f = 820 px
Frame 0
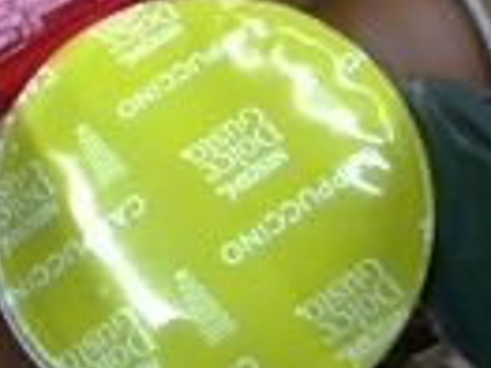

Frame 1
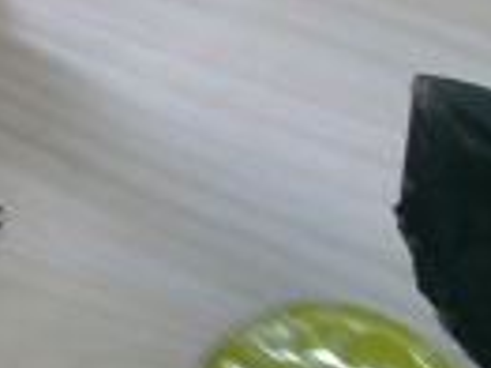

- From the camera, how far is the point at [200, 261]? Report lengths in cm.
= 19.2
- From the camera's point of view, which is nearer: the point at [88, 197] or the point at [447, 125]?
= point at [447, 125]
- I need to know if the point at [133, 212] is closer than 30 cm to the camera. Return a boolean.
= true
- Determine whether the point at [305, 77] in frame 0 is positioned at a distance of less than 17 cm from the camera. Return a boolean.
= true
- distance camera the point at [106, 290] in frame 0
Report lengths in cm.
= 8.3
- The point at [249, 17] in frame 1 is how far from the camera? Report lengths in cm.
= 21.9
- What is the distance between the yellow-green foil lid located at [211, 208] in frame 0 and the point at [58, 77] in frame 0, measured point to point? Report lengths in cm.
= 2.2
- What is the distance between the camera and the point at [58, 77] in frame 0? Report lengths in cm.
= 8.7
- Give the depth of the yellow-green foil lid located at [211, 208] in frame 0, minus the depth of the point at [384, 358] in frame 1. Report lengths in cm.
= -6.5
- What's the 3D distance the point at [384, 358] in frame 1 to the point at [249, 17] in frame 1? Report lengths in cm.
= 10.4
